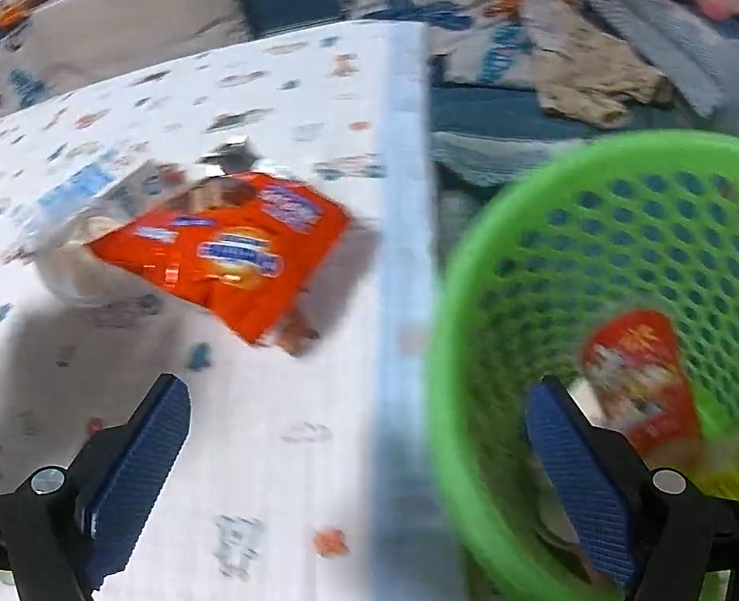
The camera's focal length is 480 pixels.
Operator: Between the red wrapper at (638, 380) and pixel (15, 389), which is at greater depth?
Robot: the red wrapper at (638, 380)
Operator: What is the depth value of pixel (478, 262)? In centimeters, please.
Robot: 22.7cm
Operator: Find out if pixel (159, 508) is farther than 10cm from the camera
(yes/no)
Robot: yes
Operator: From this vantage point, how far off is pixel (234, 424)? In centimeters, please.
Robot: 20.6cm
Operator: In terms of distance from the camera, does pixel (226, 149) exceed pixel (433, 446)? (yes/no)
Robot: yes
